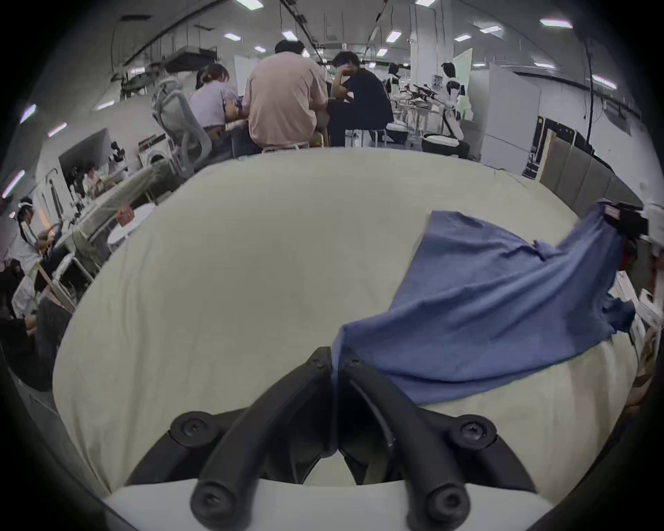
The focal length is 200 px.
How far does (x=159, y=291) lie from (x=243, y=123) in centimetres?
138.0

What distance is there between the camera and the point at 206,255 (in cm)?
30.6

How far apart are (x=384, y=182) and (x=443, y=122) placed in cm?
293.7

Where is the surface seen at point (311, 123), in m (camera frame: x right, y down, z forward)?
(-0.125, -0.865, 0.985)

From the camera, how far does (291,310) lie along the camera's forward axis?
0.741ft

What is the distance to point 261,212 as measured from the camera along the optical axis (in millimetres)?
396

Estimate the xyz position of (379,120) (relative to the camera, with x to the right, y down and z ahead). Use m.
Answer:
(0.419, -1.296, 1.405)

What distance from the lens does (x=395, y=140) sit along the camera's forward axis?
289.8 cm

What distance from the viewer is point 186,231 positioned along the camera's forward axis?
374 millimetres

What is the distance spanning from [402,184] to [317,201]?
0.785 feet

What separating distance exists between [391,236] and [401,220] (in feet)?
0.197

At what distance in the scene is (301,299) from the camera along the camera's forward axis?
0.776ft

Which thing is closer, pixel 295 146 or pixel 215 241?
pixel 215 241

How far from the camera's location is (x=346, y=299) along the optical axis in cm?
23.3

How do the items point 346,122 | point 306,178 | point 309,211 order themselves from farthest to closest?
point 346,122, point 306,178, point 309,211

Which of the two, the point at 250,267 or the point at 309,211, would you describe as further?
the point at 309,211

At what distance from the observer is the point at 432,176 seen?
0.532 m

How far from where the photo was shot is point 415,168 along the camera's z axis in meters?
0.578

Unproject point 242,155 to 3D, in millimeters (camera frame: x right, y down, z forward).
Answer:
(-674, -835, 1230)

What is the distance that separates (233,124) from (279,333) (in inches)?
59.94

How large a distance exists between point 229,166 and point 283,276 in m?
0.793

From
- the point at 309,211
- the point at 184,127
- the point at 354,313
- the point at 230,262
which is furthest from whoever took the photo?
the point at 184,127

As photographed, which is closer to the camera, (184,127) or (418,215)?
(418,215)
